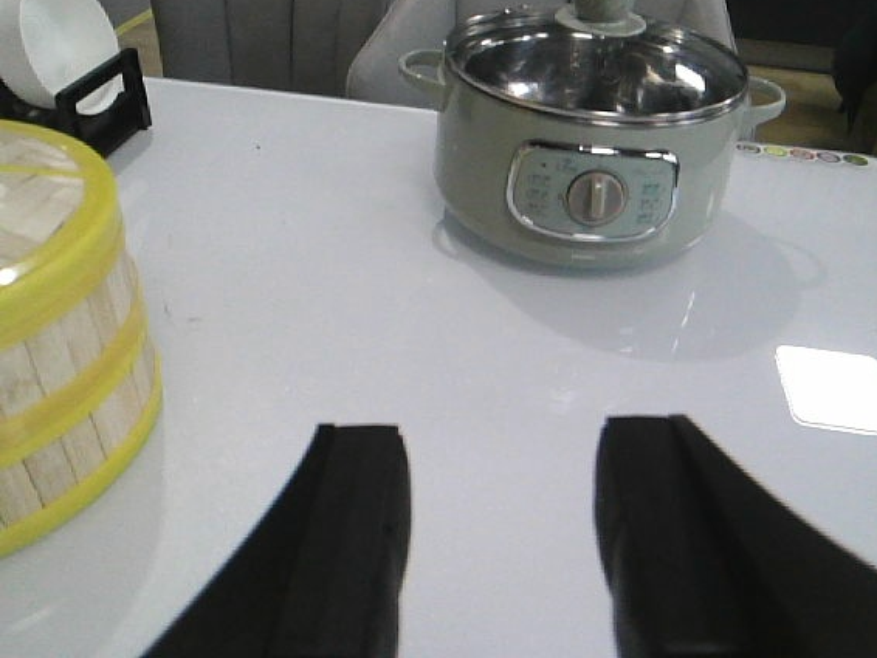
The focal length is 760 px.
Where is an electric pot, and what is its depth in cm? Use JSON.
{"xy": [594, 119], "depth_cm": 51.4}
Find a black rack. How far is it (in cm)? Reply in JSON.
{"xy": [104, 130], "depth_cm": 68.8}
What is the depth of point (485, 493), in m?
0.421
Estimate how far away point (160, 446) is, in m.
0.436
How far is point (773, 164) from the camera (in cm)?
80.1
